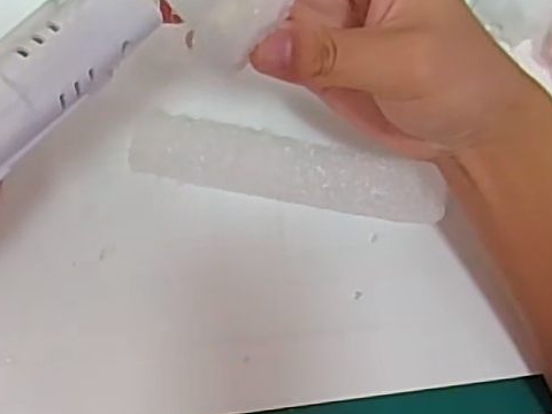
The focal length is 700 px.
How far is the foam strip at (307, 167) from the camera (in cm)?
33.0
